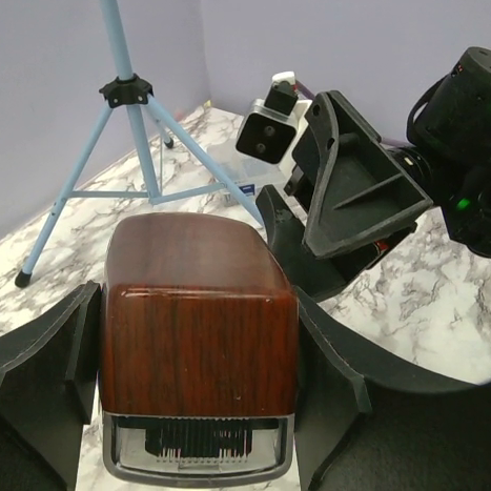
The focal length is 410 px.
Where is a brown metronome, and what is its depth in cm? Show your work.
Pixel: (199, 339)
Edges: (101, 347), (296, 354)
Size in pixels = sqrt((296 - 101)**2 + (354 - 347)**2) = 195 px
Actual size ~ 5.0 cm
Distance from the camera = focal length * actual size / size in pixels = 410 * 5.0 / 195 = 10.5 cm
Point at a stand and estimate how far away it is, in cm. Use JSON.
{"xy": [128, 90], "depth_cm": 52.3}
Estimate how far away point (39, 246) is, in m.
0.59
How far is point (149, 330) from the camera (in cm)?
10.3
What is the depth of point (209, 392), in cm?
10.3
